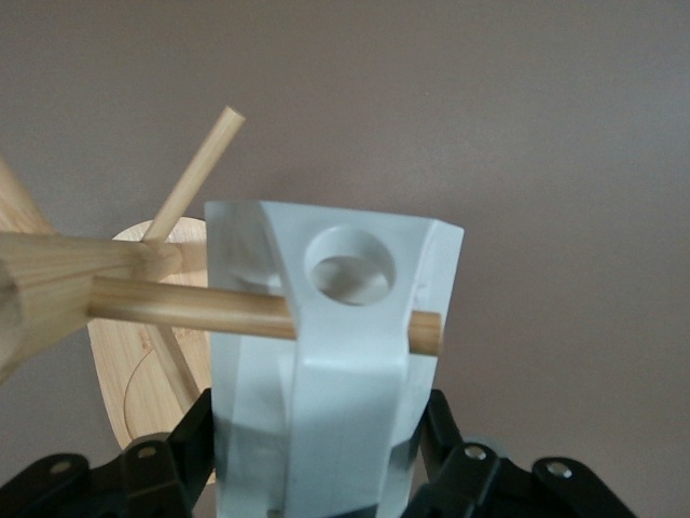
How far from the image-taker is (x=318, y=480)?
4.34 inches

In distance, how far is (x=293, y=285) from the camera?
0.10 meters

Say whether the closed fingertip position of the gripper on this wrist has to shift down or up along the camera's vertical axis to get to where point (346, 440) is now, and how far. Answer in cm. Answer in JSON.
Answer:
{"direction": "up", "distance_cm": 1.7}

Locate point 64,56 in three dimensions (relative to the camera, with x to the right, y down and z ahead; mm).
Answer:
(-213, -155, 310)

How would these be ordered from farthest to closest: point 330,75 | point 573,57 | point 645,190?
point 645,190
point 573,57
point 330,75

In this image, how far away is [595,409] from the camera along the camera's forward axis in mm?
477

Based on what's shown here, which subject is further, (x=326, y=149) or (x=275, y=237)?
(x=326, y=149)

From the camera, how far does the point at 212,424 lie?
13.7cm

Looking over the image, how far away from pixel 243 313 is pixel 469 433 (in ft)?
1.30

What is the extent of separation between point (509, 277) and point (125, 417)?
37.4 cm

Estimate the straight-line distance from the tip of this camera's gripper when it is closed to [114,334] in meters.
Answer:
0.23

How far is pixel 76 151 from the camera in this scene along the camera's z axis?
31.4 cm

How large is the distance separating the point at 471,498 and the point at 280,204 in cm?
8.5

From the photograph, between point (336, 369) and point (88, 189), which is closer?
point (336, 369)

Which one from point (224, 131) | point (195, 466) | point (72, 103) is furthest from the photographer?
point (72, 103)

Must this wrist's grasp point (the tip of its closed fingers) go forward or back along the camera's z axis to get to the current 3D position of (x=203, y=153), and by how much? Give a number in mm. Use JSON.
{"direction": "forward", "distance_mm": 28}

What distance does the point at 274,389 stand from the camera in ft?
0.38

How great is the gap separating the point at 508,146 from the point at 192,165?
0.34 meters

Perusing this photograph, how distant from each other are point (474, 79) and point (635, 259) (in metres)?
0.29

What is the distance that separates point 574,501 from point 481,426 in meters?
0.37

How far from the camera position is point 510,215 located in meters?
0.43

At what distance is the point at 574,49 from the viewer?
1.473 ft

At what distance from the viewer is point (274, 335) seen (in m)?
0.10

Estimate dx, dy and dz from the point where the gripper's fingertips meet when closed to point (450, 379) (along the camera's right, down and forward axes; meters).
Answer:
(0.112, 0.054, 0.254)

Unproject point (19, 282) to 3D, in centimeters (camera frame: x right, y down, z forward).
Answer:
(-5.4, 0.3, 6.8)

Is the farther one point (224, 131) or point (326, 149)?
point (326, 149)

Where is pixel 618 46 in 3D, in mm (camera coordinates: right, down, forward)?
(304, -244, 467)
